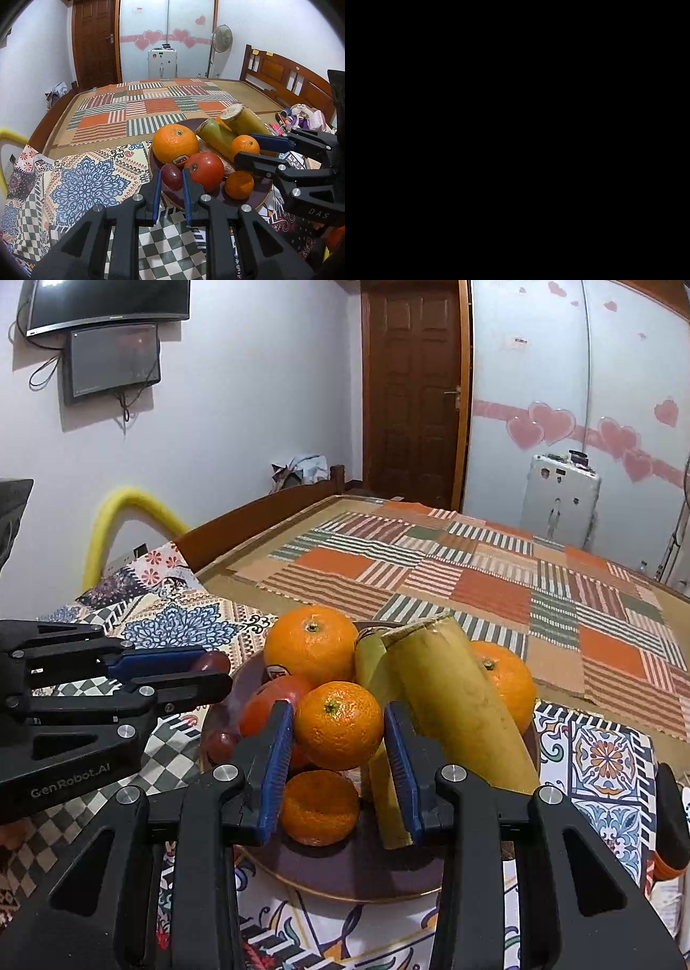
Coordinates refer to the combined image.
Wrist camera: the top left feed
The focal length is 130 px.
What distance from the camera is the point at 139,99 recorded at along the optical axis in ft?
2.648

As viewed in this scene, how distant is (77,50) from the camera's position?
60.63 inches

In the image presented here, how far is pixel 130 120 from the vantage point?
623mm

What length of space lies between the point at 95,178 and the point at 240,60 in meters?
1.928

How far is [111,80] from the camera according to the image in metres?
2.186

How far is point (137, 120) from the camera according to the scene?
622 millimetres

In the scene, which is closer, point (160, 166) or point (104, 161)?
point (160, 166)

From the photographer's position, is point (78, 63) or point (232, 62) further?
point (78, 63)

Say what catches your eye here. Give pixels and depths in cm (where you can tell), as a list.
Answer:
- wooden headboard [286,73]
- small mandarin [246,146]: 11.6 cm
- patchwork mat [138,109]: 70.0 cm
- small dark red fruit [171,183]: 11.1 cm
- red tomato [207,170]: 13.1 cm
- patterned cloth [91,178]: 17.3 cm

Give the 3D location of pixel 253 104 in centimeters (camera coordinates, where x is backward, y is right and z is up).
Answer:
(-88.4, 64.0, 27.1)

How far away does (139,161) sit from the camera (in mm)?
204

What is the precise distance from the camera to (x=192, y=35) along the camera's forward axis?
1.576 metres

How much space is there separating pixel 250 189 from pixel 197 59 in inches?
87.69

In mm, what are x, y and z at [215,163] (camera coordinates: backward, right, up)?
(-135, 45, -26)

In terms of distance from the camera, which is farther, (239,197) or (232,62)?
(232,62)

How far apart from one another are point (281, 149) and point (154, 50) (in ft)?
5.514

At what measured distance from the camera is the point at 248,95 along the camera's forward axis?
1032 millimetres

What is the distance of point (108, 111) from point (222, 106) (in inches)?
27.50
